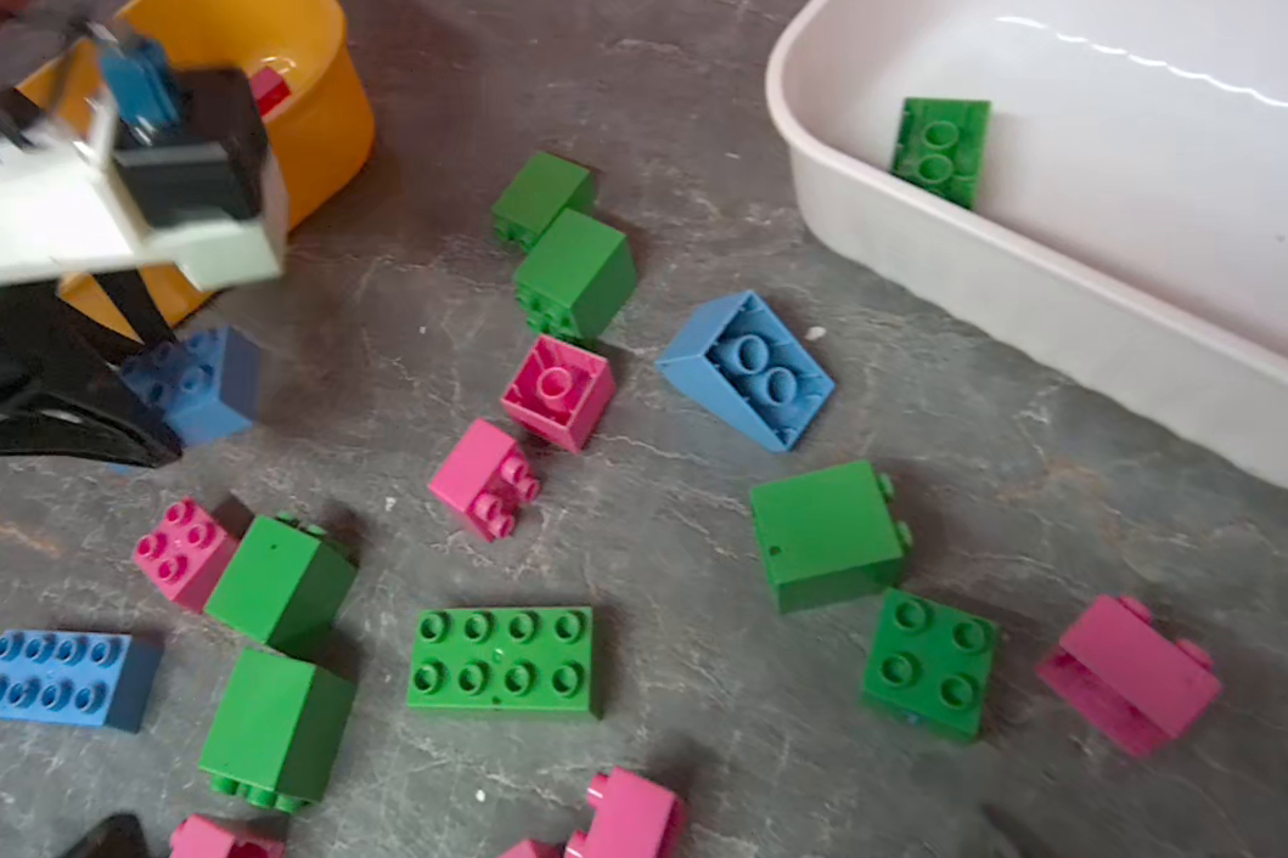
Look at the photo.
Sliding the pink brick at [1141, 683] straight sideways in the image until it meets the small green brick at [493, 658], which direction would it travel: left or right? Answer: left
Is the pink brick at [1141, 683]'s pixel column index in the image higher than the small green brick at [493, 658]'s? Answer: yes
